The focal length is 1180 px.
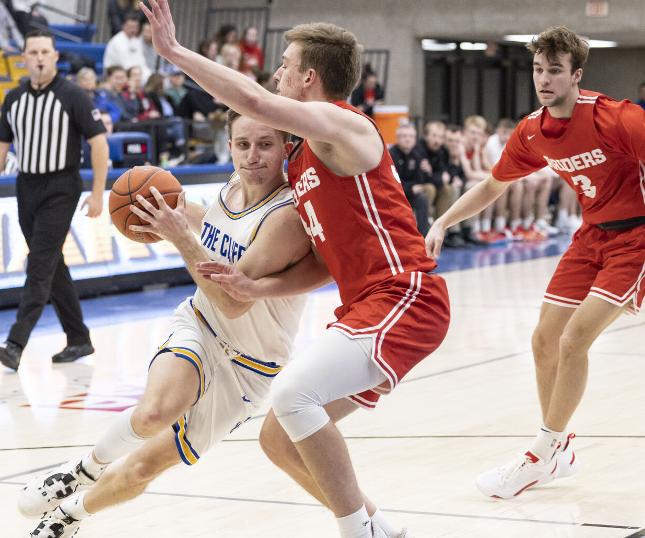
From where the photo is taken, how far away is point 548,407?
488 centimetres

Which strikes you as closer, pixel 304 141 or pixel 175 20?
pixel 304 141

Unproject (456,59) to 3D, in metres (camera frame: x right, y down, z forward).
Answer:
(2.65, -4.14, 23.30)

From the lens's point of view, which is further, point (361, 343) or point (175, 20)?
point (175, 20)

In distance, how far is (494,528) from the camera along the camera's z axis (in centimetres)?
420

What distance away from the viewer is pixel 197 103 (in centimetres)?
1524

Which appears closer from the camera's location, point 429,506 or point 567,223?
point 429,506

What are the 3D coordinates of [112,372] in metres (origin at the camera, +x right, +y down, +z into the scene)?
(-1.32, 0.65, 7.36)

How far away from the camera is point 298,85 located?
3400 mm

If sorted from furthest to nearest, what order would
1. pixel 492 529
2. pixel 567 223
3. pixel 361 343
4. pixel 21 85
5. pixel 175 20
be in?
pixel 175 20 > pixel 567 223 > pixel 21 85 > pixel 492 529 > pixel 361 343

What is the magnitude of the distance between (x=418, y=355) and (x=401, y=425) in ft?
8.32

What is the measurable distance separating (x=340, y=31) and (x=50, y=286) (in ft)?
15.1

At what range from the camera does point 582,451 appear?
17.5 feet

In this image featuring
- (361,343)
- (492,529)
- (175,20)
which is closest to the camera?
(361,343)

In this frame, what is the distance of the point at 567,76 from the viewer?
4.66 m

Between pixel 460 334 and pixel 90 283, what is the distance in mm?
3628

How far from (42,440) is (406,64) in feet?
53.7

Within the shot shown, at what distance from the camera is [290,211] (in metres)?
3.64

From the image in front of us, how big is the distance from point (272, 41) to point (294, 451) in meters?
18.3

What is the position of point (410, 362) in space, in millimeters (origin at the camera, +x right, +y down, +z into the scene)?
(256, 274, 3425)

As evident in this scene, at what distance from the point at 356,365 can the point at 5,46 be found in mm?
14015

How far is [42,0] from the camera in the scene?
18.2 metres

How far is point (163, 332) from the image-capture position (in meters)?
8.88
